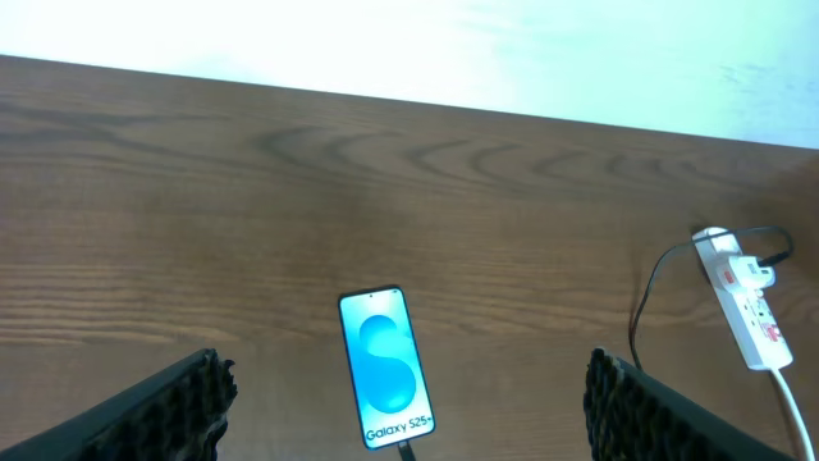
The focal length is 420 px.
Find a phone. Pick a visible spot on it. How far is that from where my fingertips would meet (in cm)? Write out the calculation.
Where the fingertips would meet: pixel (409, 377), depth ≈ 9.5 cm
Phone: pixel (397, 420), depth ≈ 41.9 cm
Forward = object depth − fingertip depth = 41.9 − 9.5 = 32.4 cm
Right of the fingertips ≈ -1.5 cm
Down from the fingertips ≈ 15.8 cm
Distance = √(forward² + right² + down²) = √(32.4² + (-1.5)² + 15.8²) = 36.1 cm
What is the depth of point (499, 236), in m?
0.560
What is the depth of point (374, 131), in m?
0.587
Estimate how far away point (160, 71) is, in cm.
54.4
